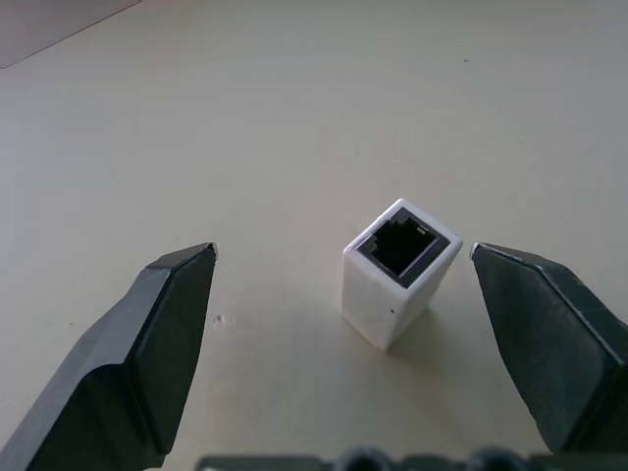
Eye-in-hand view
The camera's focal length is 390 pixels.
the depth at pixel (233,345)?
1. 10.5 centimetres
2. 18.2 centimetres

1. 10.5 centimetres

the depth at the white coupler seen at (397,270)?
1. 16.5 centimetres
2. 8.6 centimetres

2. 8.6 centimetres

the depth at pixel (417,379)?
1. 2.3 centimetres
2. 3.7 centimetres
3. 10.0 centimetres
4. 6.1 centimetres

3. 10.0 centimetres

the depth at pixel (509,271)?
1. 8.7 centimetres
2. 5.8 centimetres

1. 8.7 centimetres

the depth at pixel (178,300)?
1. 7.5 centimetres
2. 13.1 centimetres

1. 7.5 centimetres

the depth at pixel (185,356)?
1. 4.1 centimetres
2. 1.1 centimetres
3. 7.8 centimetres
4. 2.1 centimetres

3. 7.8 centimetres

